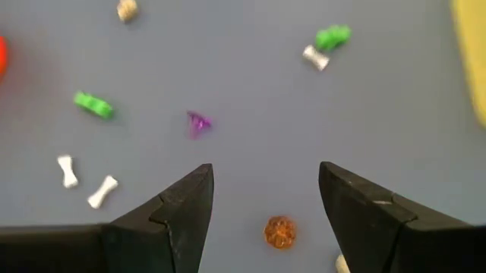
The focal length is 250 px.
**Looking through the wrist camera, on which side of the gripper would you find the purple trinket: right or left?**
left

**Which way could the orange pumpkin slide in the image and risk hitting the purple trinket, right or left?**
left

